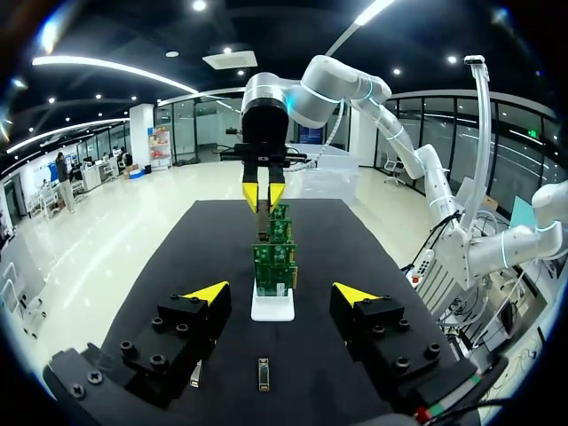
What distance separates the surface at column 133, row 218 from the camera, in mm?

2258 millimeters, roughly.

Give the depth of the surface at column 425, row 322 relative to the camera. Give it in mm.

Roughly 261 millimeters.

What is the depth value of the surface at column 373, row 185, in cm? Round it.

Looks like 409 centimeters.

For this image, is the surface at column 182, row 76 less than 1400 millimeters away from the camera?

No.

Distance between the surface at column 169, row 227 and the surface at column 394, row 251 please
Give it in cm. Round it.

Roughly 278 centimeters.

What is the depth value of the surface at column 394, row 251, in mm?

Maybe 1824 millimeters.

